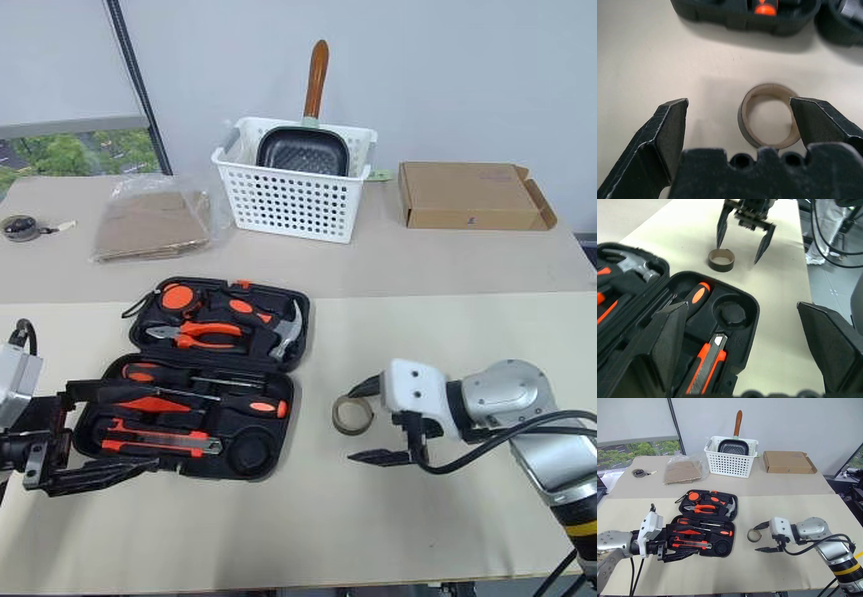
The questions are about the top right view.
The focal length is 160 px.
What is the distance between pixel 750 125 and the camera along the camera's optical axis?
0.410ft

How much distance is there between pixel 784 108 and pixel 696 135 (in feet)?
0.238

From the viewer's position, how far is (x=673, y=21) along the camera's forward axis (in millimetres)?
149

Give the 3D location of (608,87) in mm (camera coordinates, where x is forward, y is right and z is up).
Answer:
(126, -93, 7)

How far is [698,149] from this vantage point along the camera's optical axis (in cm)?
5.2

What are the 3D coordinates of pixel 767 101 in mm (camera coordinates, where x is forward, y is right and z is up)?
(133, 33, -3)

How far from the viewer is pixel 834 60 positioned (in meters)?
0.152

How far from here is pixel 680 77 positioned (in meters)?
0.134

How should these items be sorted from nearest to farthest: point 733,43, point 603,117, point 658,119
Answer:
1. point 658,119
2. point 603,117
3. point 733,43

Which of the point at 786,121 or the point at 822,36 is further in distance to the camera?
the point at 822,36

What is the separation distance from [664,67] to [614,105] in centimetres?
4.7

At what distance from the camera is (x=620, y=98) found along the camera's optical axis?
124 millimetres

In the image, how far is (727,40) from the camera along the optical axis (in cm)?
14.8

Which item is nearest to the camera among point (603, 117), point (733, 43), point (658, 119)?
point (658, 119)

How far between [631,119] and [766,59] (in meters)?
0.119

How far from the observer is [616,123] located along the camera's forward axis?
11.7 cm

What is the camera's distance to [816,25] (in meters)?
0.163

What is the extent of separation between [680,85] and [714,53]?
0.134 feet

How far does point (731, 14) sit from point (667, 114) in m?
0.102

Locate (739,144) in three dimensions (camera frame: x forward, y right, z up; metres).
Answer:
(0.120, 0.009, -0.035)

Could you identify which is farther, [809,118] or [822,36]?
[822,36]

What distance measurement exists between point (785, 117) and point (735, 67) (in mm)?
58
